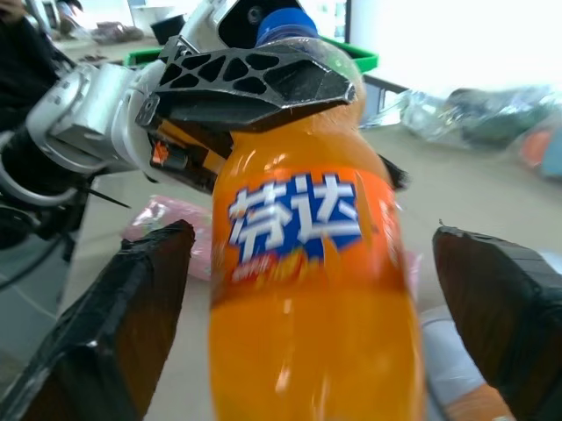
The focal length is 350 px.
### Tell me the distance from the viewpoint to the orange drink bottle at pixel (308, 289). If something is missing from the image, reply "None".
0.076m.

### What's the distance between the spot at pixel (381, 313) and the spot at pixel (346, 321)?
It comes to 0.010m.

